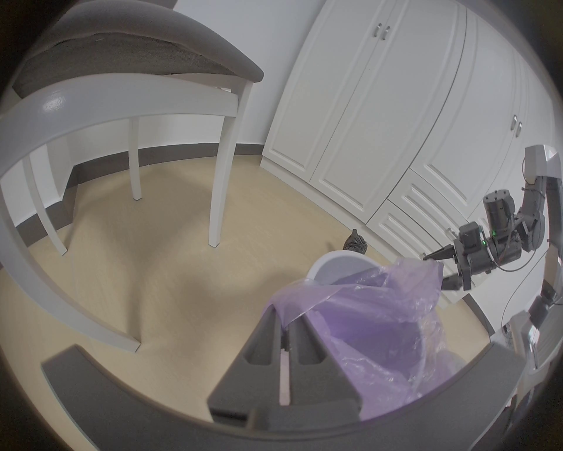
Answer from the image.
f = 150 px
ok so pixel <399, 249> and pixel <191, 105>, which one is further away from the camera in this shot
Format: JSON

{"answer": "pixel <399, 249>"}

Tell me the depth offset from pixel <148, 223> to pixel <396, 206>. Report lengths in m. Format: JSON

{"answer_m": 0.238}

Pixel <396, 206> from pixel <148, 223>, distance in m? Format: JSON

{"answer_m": 1.015}

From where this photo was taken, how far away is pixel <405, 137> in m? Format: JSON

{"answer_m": 0.495}

